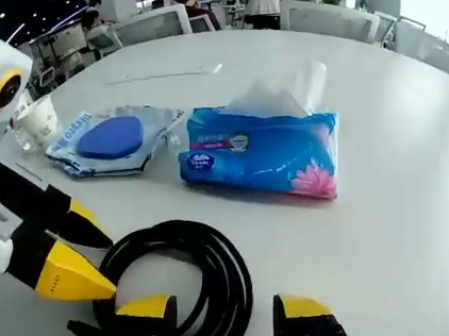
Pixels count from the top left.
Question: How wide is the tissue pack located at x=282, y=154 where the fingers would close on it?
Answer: Roughly 0.058m

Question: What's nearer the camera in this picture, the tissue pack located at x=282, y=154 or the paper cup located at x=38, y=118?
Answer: The tissue pack

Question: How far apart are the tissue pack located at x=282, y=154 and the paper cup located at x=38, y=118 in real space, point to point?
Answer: Roughly 0.366m

